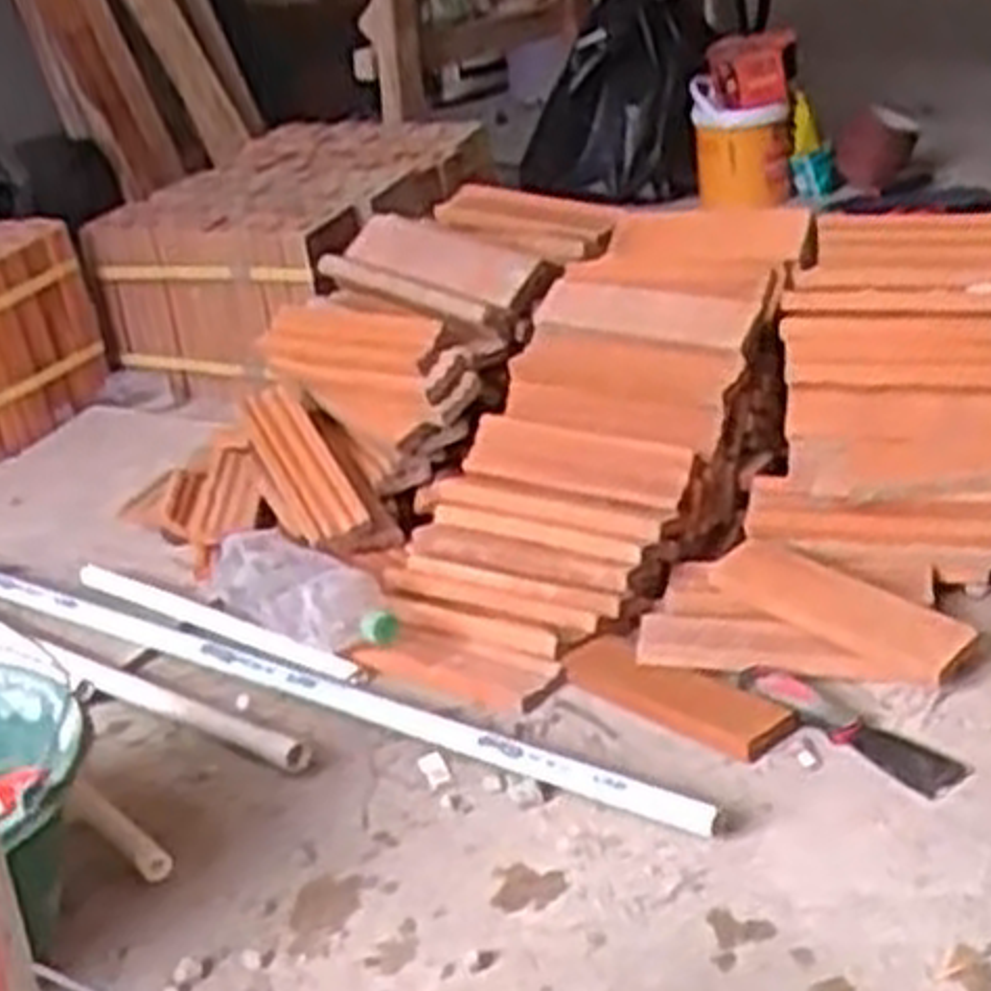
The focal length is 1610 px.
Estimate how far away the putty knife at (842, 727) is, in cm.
128.4
